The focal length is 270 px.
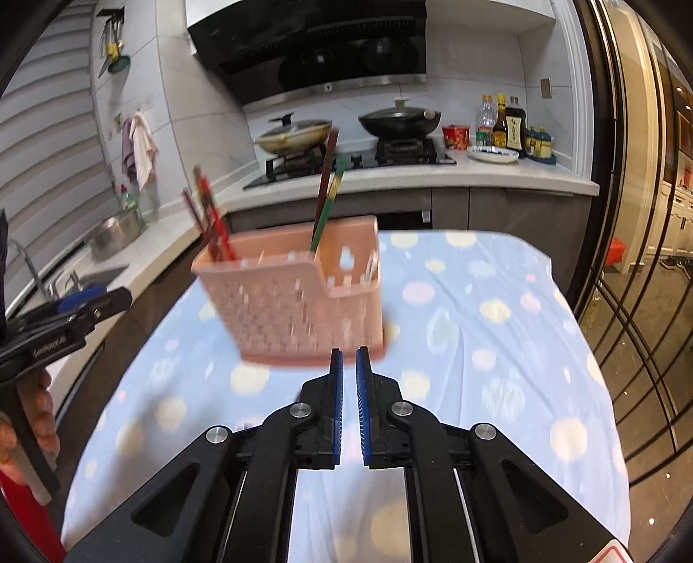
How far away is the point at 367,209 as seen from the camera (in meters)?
0.799

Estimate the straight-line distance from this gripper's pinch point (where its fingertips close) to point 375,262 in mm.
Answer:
146

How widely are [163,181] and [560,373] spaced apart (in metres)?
1.224

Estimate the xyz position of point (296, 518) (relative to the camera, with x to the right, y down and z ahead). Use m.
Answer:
(-0.044, 0.196, 0.166)

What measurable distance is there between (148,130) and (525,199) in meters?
1.332

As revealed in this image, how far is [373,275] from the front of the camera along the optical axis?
0.261 meters

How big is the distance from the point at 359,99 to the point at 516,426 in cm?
133.7

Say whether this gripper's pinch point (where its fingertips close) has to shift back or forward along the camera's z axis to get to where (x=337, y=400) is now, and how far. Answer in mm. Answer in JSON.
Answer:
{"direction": "back", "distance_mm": 44}

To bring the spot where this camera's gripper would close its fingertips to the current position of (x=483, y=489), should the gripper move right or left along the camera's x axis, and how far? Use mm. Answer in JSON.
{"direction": "right", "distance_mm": 34}

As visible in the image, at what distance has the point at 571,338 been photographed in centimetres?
25.9

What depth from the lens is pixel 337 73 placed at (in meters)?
0.905

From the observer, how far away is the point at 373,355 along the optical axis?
0.975 ft

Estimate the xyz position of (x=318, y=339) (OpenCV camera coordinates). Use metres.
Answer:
(-0.031, 0.051, 0.279)

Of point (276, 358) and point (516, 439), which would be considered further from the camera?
point (276, 358)

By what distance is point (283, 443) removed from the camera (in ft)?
0.206

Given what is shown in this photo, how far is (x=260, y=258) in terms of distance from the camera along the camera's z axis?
285mm

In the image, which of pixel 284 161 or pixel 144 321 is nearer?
pixel 144 321

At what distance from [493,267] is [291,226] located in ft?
2.160

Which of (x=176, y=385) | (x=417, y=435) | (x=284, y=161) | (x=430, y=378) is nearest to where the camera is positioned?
(x=417, y=435)

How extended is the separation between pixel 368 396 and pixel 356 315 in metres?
0.172

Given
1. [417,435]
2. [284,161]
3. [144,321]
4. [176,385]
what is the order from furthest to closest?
[284,161] > [144,321] > [176,385] > [417,435]

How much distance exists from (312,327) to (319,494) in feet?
0.539

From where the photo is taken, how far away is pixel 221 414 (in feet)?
0.853

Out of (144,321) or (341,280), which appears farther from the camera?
(144,321)

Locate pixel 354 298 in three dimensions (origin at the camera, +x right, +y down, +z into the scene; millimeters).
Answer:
(6, 7, 245)

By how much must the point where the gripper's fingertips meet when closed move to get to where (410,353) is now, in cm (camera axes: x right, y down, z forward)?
(7.1, 3.5, 17.0)

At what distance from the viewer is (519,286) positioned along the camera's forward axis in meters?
0.357
